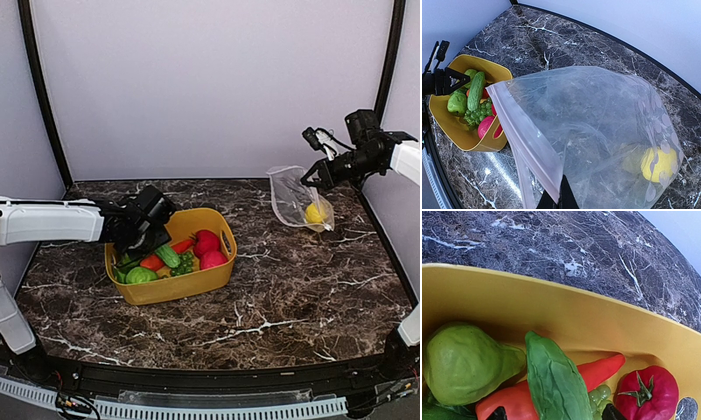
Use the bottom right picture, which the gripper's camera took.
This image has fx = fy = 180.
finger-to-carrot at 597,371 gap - 0.095 m
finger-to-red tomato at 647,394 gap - 0.113 m
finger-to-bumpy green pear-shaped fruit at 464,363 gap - 0.064 m
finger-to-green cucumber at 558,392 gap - 0.019 m
